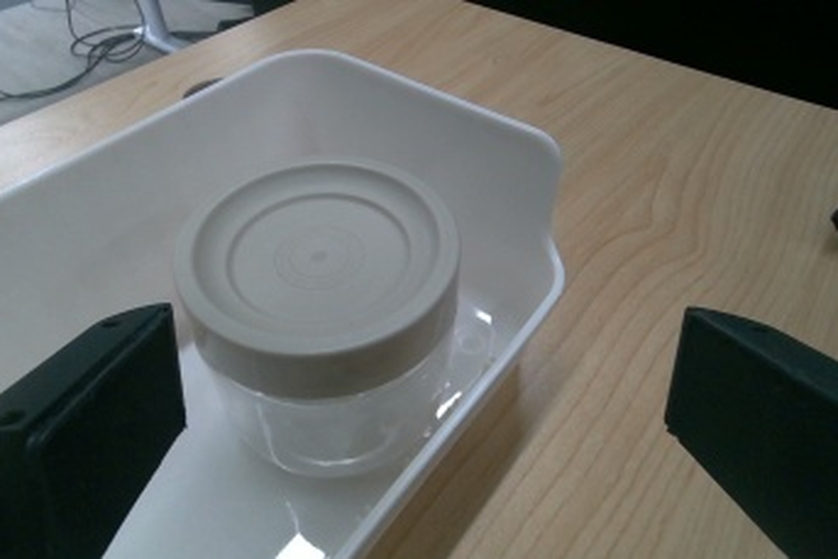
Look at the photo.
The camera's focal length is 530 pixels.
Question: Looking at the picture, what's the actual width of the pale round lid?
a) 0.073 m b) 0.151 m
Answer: a

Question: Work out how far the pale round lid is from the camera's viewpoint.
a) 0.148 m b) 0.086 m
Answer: a

